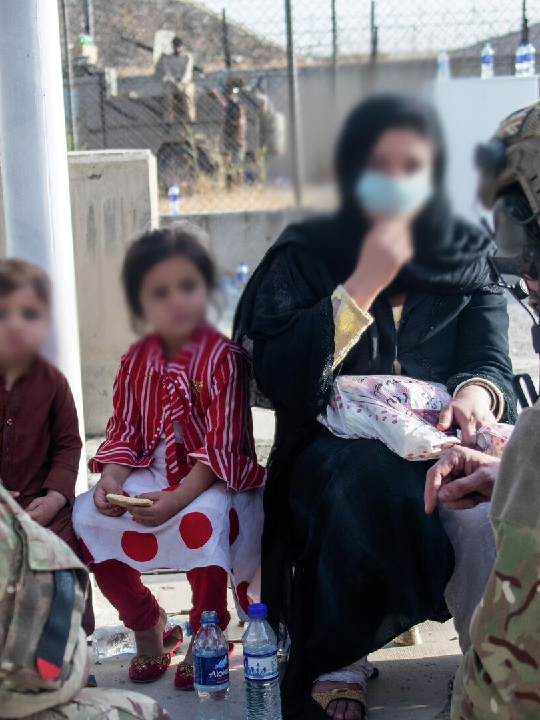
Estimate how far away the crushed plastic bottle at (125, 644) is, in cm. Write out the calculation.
Edge pixels: (91, 644), (188, 627)
Physical span ≈ 32.0 cm
Span in the image = √((188 - 91)² + (644 - 627)²) = 98 px
Focal length ≈ 1020 px
Distance from the camera = focal length · physical span / span in the image = 1020 · 32.0 / 98 = 333.1 cm
